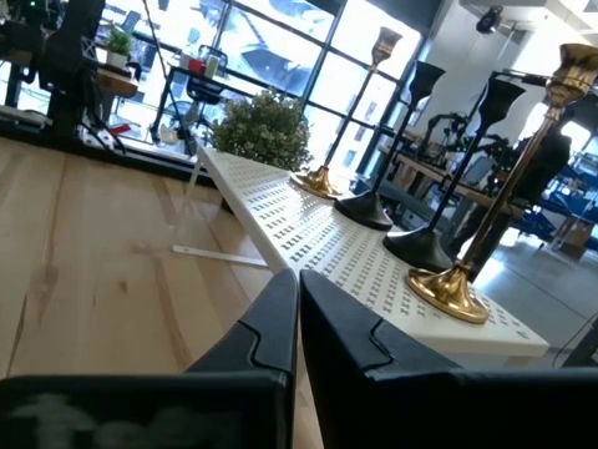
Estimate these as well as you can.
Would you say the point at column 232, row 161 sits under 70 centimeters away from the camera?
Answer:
Yes
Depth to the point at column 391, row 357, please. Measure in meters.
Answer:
0.063 meters from the camera.
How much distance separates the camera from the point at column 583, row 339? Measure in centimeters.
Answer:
The depth is 282.7 centimeters.
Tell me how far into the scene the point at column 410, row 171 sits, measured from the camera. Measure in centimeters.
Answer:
Close to 287.3 centimeters.
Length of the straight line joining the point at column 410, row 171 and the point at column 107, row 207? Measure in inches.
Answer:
Just about 101.7 inches.
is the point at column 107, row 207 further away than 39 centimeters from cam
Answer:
Yes
